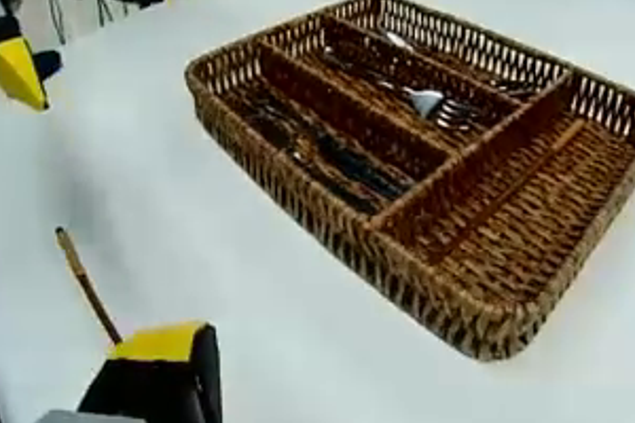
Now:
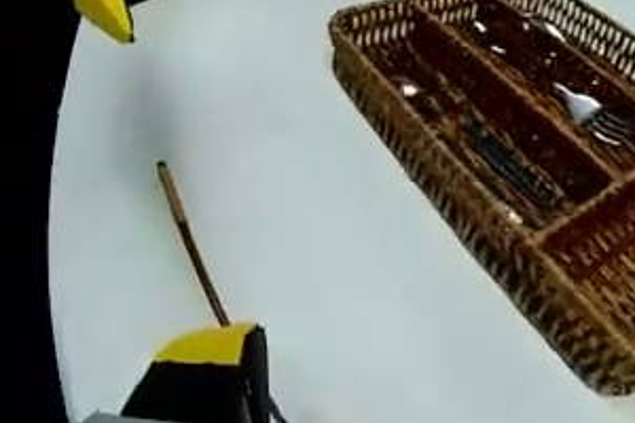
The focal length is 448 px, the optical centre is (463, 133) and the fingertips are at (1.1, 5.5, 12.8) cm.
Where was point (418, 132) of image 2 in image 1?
[264, 153]
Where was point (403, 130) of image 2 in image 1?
[253, 155]
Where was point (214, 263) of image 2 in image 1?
[112, 304]
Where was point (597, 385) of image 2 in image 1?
[473, 352]
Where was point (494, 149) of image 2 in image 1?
[348, 157]
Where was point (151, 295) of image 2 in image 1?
[64, 339]
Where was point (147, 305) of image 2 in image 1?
[62, 348]
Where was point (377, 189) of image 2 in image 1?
[243, 214]
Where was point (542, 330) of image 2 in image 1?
[407, 310]
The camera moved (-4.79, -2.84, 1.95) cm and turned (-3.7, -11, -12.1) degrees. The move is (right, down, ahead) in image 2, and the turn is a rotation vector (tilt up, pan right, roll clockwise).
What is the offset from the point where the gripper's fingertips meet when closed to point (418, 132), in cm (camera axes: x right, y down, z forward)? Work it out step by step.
Same point in image 1: (264, 153)
Lens distortion: too large to triangulate
Depth ~ 27.8 cm
Right of the camera = (x - centre x) * depth / focal length = (418 - 463) * 27.8 / 448 = -2.8 cm
Down from the camera = (y - centre y) * depth / focal length = (132 - 133) * 27.8 / 448 = -0.1 cm
Offset = (right, down, depth) - fingertips = (-2.8, -0.1, 27.8) - (1.1, 5.5, 12.8) = (-3.9, -5.6, 15.0) cm
Would the fingertips close on that exact spot? no
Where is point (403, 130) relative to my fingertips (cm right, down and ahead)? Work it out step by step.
Same point in image 1: (253, 155)
Lens distortion: too large to triangulate
Depth ~ 29.4 cm
Right of the camera = (x - centre x) * depth / focal length = (403 - 463) * 29.4 / 448 = -3.9 cm
Down from the camera = (y - centre y) * depth / focal length = (130 - 133) * 29.4 / 448 = -0.2 cm
Offset = (right, down, depth) - fingertips = (-3.9, -0.2, 29.4) - (1.1, 5.5, 12.8) = (-5.0, -5.7, 16.6) cm
Would the fingertips close on that exact spot? no
